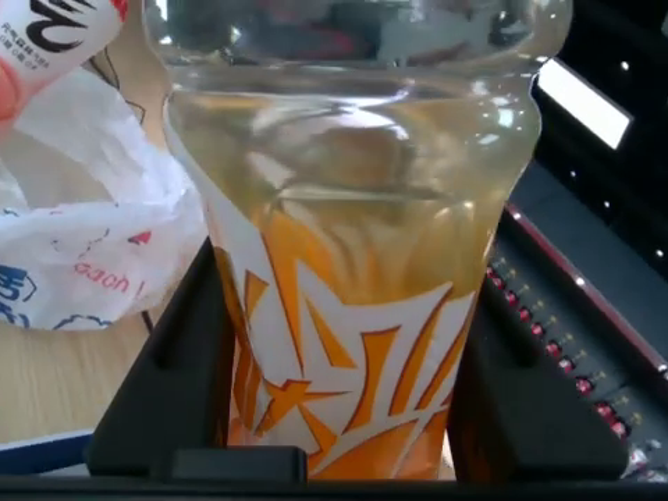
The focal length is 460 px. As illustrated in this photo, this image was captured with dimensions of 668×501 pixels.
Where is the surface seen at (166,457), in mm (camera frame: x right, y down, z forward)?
(-24, 30, 63)

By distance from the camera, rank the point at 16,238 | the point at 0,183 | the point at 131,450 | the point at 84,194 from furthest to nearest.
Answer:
the point at 84,194 > the point at 0,183 > the point at 16,238 > the point at 131,450

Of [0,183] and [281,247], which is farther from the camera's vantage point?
[0,183]

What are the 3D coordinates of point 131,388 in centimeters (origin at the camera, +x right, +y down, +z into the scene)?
(-3.3, 2.3, 7.3)

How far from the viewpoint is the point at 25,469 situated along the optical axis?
168 mm

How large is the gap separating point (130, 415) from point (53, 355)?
275mm

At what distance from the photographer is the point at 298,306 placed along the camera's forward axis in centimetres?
7.7

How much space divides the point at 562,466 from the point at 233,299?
58mm

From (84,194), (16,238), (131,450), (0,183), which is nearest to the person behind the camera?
(131,450)

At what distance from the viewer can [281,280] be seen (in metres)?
0.076

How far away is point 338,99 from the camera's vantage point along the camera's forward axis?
70 millimetres

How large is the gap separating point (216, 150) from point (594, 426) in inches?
2.85

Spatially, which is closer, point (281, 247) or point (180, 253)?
point (281, 247)

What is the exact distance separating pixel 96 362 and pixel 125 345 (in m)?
0.040

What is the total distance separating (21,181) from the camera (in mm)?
369

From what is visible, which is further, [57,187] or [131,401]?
[57,187]

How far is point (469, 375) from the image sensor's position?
0.086m

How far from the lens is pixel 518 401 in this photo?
0.076m

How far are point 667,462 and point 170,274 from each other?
79.66 inches

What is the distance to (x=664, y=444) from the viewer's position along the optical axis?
176.4 cm

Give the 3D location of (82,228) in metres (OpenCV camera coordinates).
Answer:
(-0.157, -0.013, 0.272)

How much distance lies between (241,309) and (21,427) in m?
0.238

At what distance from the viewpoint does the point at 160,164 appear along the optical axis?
0.414m
